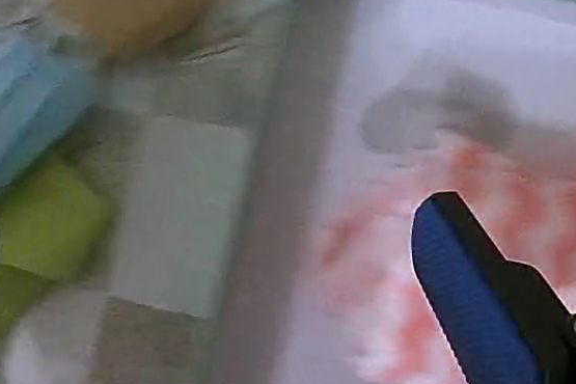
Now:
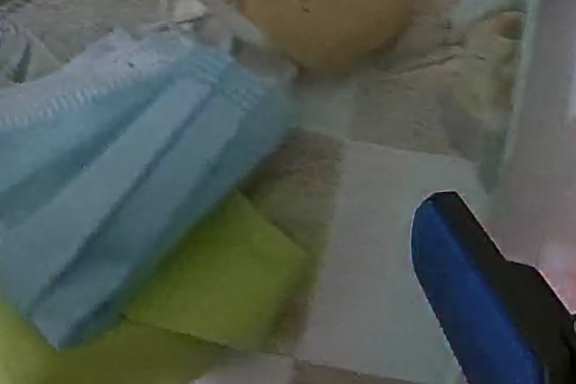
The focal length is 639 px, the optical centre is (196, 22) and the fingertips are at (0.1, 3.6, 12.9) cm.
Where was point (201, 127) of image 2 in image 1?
[16, 103]
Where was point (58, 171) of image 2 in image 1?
out of view
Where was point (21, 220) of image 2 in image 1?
out of view
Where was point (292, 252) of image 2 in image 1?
[98, 205]
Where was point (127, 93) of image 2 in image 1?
out of view
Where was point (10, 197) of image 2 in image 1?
out of view
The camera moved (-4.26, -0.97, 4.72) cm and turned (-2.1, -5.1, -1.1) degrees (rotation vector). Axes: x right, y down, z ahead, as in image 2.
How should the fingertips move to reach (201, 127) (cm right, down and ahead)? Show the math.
Same point in image 1: (16, 103)
Lens distortion: small
Without the rotation = (16, 103) rotated by (2.1, 5.1, 1.1) degrees = (75, 75)
Parallax in x = 75 − 201 = -126 px
Pixels from centre = 75 − 196 = -121 px
Depth = (focal length × move right − pixels from centre × move ahead) ÷ parallax = (639 × (-4.26) − (-121) × 4.72) ÷ (-126) = (-2722.14 − (-571.12)) ÷ (-126) = -2151.02 ÷ (-126) = 17.1 cm
Right of the camera = (x − centre x) × depth ÷ focal length = (201 − 196) × 17.1 ÷ 639 = 0.1 cm
Down from the camera = (y − centre y) × depth ÷ focal length = (127 − 22) × 17.1 ÷ 639 = 2.8 cm
Offset = (right, down, depth) − fingertips = (0.1, 2.8, 17.1) − (0.1, 3.6, 12.9) = (0.0, -0.8, 4.2) cm
Would the fingertips close on that exact spot? no
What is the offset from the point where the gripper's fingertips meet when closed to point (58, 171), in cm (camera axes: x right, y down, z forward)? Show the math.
Same point in image 1: out of view, so can't triangulate
Depth ≈ 15.7 cm
Right of the camera ≈ -3.5 cm
Down from the camera ≈ 3.8 cm
Offset = (right, down, depth) − fingertips = (-3.5, 3.8, 15.7) − (0.1, 3.6, 12.9) = (-3.6, 0.2, 2.8) cm
Would the fingertips close on that exact spot? no
